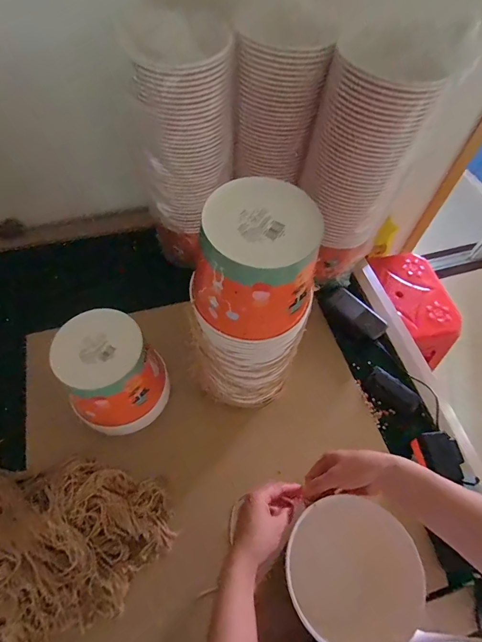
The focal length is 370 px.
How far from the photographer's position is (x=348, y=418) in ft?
2.273

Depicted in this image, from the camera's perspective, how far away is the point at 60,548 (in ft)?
1.605

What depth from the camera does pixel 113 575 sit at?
507 millimetres

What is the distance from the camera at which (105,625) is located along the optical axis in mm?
496

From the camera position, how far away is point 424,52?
49.2cm

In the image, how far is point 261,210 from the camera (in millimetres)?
398

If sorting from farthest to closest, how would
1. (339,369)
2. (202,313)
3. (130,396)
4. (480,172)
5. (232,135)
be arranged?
(480,172) > (339,369) > (232,135) > (130,396) > (202,313)

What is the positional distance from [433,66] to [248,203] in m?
0.345

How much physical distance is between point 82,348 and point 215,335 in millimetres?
200

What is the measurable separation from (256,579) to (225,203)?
1.405 feet

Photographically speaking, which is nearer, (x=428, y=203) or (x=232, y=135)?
(x=232, y=135)

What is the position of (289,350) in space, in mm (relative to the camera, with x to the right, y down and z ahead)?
(72, 45, 549)

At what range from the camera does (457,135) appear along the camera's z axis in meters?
1.102

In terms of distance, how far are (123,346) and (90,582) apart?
32.2 cm

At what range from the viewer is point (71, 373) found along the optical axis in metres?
0.503

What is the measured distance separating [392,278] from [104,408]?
2.712ft

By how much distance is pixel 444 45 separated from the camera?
1.563ft

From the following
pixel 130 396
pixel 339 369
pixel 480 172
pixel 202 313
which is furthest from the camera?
pixel 480 172

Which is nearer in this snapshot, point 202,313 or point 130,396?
point 202,313

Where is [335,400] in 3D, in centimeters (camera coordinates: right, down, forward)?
(18.3, 15.3, 70.8)

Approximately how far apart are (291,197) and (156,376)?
0.352 meters

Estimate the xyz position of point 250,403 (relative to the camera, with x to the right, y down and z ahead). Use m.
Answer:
(0.017, 0.146, 0.643)
